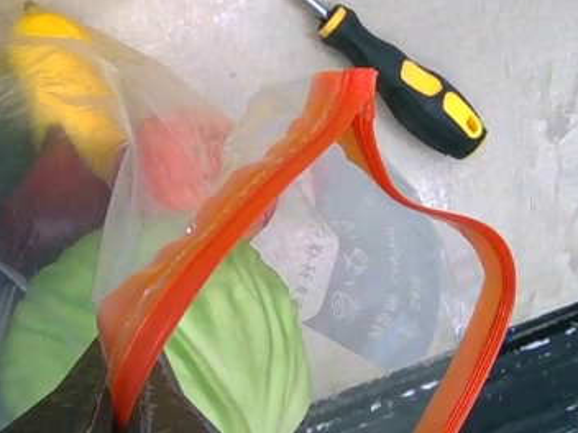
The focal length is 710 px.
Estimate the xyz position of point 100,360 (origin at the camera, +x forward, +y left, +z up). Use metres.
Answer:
(0.117, 0.032, -0.025)

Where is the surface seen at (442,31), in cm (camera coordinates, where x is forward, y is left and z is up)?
(39.1, -7.8, 9.7)

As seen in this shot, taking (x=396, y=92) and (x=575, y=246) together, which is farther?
(x=575, y=246)

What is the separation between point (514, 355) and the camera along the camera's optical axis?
43.5cm

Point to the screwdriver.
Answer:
(381, 77)

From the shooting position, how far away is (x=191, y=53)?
346mm

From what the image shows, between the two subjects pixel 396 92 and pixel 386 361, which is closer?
pixel 396 92

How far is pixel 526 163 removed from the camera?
421mm

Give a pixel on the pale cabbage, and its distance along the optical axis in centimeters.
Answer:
[242,346], 20.2 centimeters

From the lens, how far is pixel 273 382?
8.25 inches

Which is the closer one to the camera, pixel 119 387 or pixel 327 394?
pixel 119 387

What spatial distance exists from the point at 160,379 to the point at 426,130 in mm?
286

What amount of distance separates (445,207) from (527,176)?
5.2 centimetres

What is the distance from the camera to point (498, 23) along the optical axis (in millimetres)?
401

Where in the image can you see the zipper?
[250, 199]

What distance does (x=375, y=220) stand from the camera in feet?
1.290

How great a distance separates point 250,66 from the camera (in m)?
0.358

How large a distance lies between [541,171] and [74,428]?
38.1cm

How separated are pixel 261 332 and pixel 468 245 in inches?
9.17

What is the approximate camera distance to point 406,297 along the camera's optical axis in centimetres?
40.8
